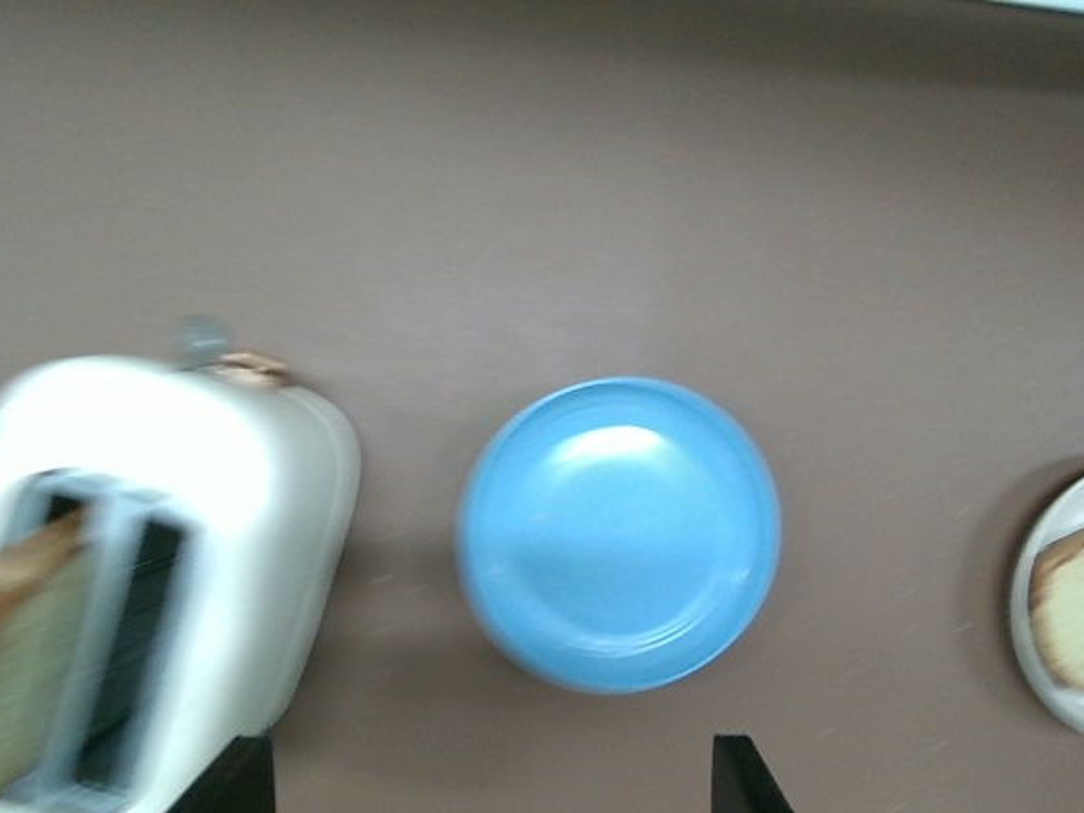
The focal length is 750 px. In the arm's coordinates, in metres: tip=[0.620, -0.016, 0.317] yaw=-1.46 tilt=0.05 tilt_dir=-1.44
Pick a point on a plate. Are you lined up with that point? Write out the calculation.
Plate: at (619, 537)
Going straight down, the gripper lands at: (500, 524)
Error right in the picture ≈ 0.077 m
Error up in the picture ≈ -0.012 m
Picture right, in the arm's axes = (cos(yaw), sin(yaw)) = (cos(-1.46), sin(-1.46)) = (0.111, -0.994)
Picture up, in the arm's axes = (-sin(yaw), cos(yaw)) = (0.994, 0.111)
Move = error right × picture right + error up × picture up = 0.077 × (0.111, -0.994) + (-0.012) × (0.994, 0.111) = (-0.003, -0.078) m
Goal = tip + move = (0.620, -0.016) + (-0.003, -0.078) = (0.617, -0.094) m
Length of the move = √((-0.003)² + (-0.078)²) = 0.078 m
Lined up (within 0.02 m)? 0.078 ≥ 0.02, so no
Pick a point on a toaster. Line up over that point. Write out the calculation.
Toaster: at (210, 475)
Going straight down, the gripper lands at: (500, 524)
Error right in the picture ≈ -0.123 m
Error up in the picture ≈ 0.049 m
Picture right, in the arm's axes = (cos(yaw), sin(yaw)) = (cos(-1.46), sin(-1.46)) = (0.111, -0.994)
Picture up, in the arm's axes = (-sin(yaw), cos(yaw)) = (0.994, 0.111)
Move = error right × picture right + error up × picture up = -0.123 × (0.111, -0.994) + 0.049 × (0.994, 0.111) = (0.035, 0.128) m
Goal = tip + move = (0.620, -0.016) + (0.035, 0.128) = (0.655, 0.112) m
Length of the move = √(0.035² + 0.128²) = 0.133 m
Lined up before the move (within 0.02 m)? 0.133 ≥ 0.02, so no
